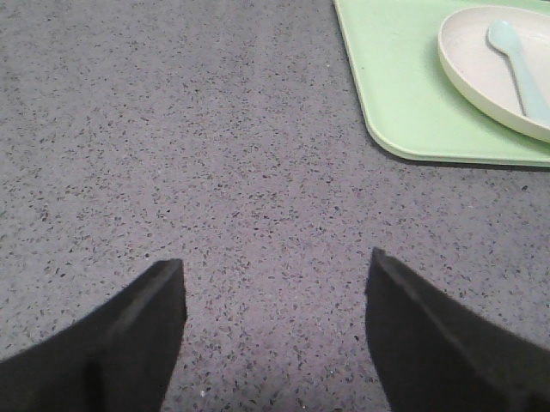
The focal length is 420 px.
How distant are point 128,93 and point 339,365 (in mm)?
242

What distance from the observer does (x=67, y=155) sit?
0.277 metres

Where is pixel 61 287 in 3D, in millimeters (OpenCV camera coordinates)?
(-111, 52, 221)

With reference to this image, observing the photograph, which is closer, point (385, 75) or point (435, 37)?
point (385, 75)

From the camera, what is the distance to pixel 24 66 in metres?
0.327

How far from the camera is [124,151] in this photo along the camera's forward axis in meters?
0.285

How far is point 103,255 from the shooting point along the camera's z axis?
0.772 ft

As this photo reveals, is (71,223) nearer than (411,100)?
Yes

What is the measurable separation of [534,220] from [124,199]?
27.5 cm

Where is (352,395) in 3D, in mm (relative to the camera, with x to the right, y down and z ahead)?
(37, 101, 206)

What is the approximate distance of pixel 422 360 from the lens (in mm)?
85

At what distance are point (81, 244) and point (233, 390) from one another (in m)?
0.116

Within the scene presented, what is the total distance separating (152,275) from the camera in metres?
0.102

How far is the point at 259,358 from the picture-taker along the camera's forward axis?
0.692 feet

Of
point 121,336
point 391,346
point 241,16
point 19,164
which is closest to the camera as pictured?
point 121,336

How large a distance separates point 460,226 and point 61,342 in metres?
0.262

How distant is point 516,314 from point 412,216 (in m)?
0.081

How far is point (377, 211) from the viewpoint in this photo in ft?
0.919

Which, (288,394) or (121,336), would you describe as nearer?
(121,336)

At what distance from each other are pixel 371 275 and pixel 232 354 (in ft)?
0.406

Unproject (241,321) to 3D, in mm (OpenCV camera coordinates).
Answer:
(-18, 71, 221)

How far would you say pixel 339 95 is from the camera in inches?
13.95

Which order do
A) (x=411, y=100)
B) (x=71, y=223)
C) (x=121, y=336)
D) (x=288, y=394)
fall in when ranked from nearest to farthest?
1. (x=121, y=336)
2. (x=288, y=394)
3. (x=71, y=223)
4. (x=411, y=100)
